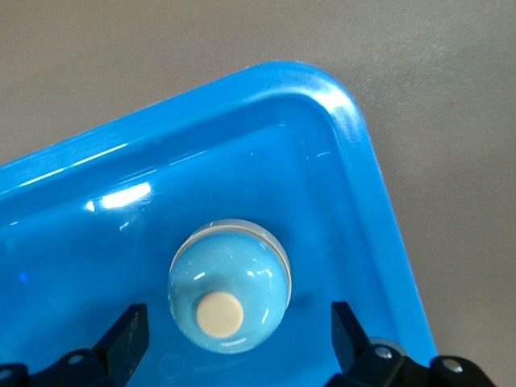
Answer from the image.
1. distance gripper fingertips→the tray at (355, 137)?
103 millimeters.
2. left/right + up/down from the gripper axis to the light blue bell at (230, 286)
2 millimeters left, 25 millimeters up.
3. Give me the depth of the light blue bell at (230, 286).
131 millimeters.
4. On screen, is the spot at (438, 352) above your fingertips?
No.
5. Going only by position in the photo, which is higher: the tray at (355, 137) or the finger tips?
The tray at (355, 137).
